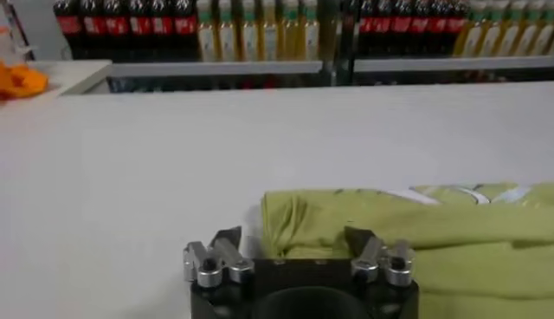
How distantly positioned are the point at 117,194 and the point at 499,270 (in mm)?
349

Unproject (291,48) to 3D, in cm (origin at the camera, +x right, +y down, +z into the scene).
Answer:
(4.7, -40.6, 103.3)

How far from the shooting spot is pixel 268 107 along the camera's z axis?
48.4cm

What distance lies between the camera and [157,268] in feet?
0.741

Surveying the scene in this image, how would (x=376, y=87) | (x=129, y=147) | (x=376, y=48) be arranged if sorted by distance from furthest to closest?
(x=376, y=48) → (x=376, y=87) → (x=129, y=147)

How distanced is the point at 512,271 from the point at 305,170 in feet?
0.674

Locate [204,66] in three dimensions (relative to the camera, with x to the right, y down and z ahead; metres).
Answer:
(-0.256, -0.327, 0.984)

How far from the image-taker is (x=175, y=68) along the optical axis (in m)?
0.980

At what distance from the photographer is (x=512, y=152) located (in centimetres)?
38.1

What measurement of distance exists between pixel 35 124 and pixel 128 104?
0.131 meters

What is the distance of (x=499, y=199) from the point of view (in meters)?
0.273

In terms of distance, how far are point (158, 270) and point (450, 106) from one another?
0.525m

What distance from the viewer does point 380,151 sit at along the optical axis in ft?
1.239

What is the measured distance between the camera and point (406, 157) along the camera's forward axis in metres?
0.367

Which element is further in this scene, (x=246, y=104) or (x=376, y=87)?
(x=376, y=87)

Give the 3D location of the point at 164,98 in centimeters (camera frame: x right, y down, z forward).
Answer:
(-20.4, -11.1, 50.5)

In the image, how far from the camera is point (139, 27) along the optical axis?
36.54 inches

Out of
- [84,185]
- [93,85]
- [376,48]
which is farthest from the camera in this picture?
[376,48]

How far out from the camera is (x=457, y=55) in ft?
3.685

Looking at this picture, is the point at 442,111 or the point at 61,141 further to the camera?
the point at 442,111

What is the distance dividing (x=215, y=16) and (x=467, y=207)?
97.1 cm

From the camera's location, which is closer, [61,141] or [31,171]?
[31,171]

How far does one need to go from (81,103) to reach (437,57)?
117.8 centimetres
